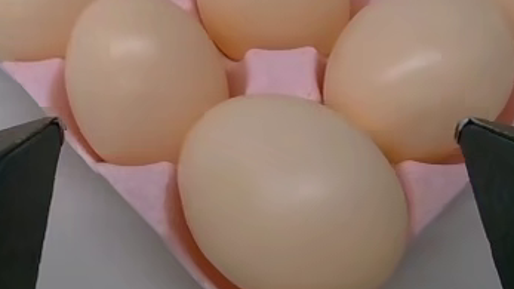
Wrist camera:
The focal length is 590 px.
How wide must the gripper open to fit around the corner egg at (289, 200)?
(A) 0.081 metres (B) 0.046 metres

B

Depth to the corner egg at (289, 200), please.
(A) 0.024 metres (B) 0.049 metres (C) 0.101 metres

C

